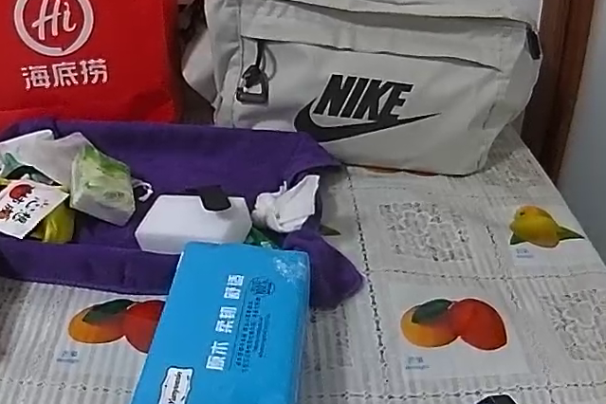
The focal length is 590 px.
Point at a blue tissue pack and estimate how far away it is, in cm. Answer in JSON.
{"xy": [227, 358], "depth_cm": 32.5}
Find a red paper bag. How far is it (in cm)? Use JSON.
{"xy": [65, 11], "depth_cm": 55.7}
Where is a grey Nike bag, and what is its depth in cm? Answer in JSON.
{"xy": [359, 68], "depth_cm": 53.9}
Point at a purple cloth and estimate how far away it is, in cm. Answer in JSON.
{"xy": [208, 163], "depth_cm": 59.5}
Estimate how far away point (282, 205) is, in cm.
47.5
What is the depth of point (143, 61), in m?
0.593
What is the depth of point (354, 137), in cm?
56.7
